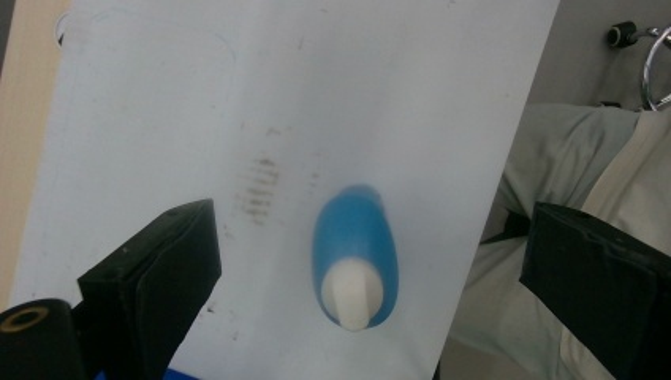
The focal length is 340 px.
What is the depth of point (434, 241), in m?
0.360
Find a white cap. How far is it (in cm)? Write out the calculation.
Pixel: (353, 292)
Edges: (330, 315), (376, 269)
Span in pixels = sqrt((376 - 330)^2 + (315 - 269)^2) = 65 px
Real span ≈ 3.4 cm
Depth = focal length * real span / span in pixels = 340 * 3.4 / 65 = 17.8 cm
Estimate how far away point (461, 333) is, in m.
0.515
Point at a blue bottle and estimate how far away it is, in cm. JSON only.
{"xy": [355, 266], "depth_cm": 18.3}
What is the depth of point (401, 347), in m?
0.370
